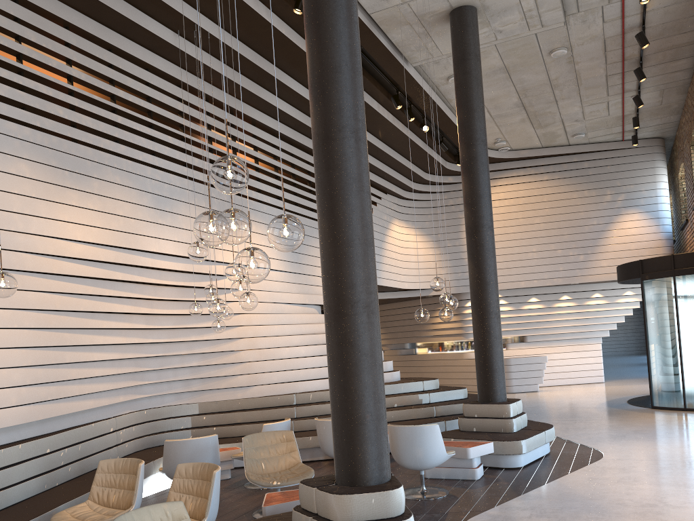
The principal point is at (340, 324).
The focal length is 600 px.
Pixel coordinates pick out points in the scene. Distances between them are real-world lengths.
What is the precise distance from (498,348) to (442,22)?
4618 mm

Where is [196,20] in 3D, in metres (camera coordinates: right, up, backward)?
(-1.73, 3.66, -7.20)

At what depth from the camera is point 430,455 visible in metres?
6.00

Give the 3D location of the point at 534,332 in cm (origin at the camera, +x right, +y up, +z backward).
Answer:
(534, -21, -1643)

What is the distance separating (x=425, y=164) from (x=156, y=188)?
8.63 metres

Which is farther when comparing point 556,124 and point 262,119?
point 556,124

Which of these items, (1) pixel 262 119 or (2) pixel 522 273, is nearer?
(1) pixel 262 119

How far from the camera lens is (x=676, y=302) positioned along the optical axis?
10.6 metres

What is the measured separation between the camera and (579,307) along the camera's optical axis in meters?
16.2

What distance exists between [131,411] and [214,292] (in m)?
2.09

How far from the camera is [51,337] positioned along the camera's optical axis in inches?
236

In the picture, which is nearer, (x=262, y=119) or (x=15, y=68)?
(x=15, y=68)

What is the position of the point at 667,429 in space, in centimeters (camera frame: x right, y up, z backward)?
(487, -156, -890)

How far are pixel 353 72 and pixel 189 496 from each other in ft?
11.1

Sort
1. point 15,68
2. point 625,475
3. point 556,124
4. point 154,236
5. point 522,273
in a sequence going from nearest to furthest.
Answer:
1. point 15,68
2. point 625,475
3. point 154,236
4. point 556,124
5. point 522,273

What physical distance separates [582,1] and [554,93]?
10.8 ft

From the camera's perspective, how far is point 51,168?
5982 mm

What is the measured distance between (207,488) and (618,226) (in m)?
13.6

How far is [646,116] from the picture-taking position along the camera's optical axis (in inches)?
520

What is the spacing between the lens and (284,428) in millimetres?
7068

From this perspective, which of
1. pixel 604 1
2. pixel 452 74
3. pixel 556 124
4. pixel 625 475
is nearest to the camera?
pixel 625 475

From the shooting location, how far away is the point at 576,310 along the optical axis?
16181 millimetres

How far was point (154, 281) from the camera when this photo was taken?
290 inches
